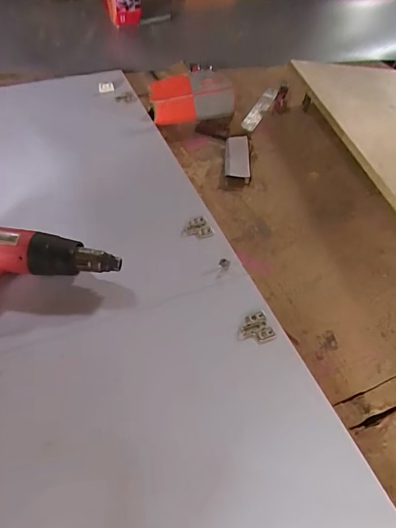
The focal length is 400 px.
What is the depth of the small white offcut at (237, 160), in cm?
91.8
